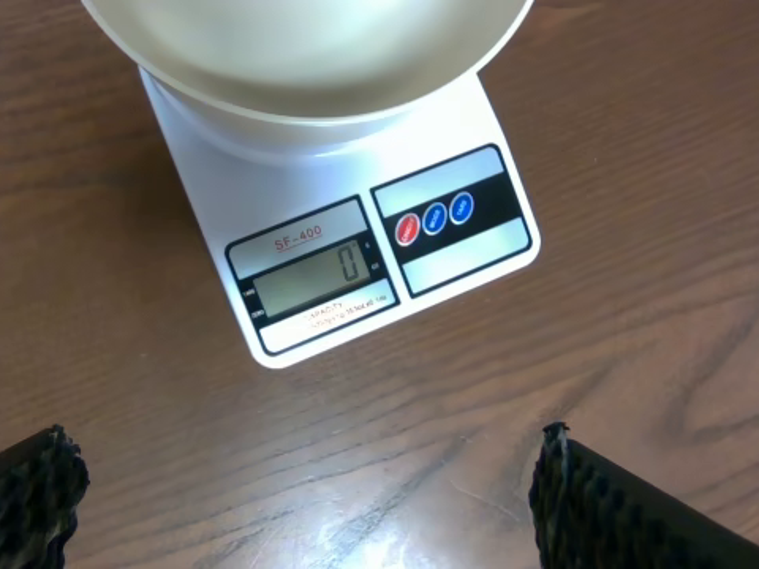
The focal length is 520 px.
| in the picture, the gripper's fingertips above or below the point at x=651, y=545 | above |
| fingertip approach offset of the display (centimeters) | 14.6 |
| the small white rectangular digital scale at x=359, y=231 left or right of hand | right |
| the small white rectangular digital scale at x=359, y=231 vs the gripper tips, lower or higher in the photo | higher |
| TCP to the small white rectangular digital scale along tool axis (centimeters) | 15.6 |
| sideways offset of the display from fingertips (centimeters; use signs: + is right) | 0.9 |
